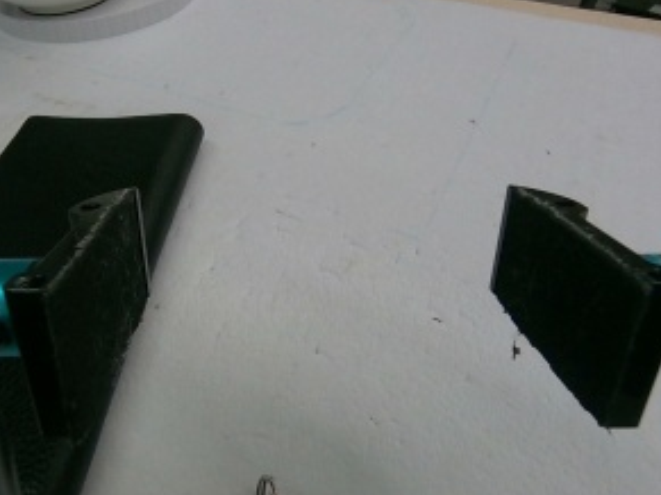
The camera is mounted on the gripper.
distance from camera to the point at [530, 364] (inches)	7
depth to the point at [121, 309] (inches)	4
the point at [407, 80] depth value (inches)	12
measured depth of the point at [191, 130] (inches)	10
line length the point at [46, 484] to the point at [121, 309] (inches)	3
3D dist the point at [530, 364] to the point at [407, 80] (inches)	8
the point at [380, 296] observed depth (inches)	8
